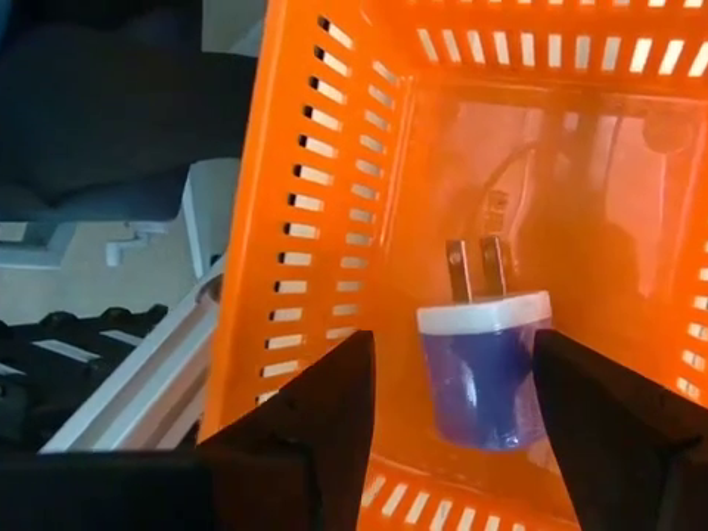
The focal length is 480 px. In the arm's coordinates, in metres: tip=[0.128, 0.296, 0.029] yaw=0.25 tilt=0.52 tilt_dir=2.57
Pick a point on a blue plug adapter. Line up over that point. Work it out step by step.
Blue plug adapter: pixel (481, 368)
Going straight down, the gripper lands at: (481, 341)
Offset right in the picture ≈ 0.000 m
Offset up in the picture ≈ -0.007 m
Picture right, in the arm's axes = (cos(yaw), sin(yaw)) = (cos(0.25), sin(0.25)) = (0.969, 0.247)
Picture up, in the arm's axes = (-sin(yaw), cos(yaw)) = (-0.247, 0.969)
Move = offset right × picture right + offset up × picture up = 0.000 × (0.969, 0.247) + (-0.007) × (-0.247, 0.969) = (0.002, -0.007) m
New position = tip + move = (0.128, 0.296) + (0.002, -0.007) = (0.130, 0.289) m
Length of the move = √(0.002² + (-0.007)²) = 0.007 m
Lined up to begin with (within 0.02 m)? 0.007 < 0.02, so yes
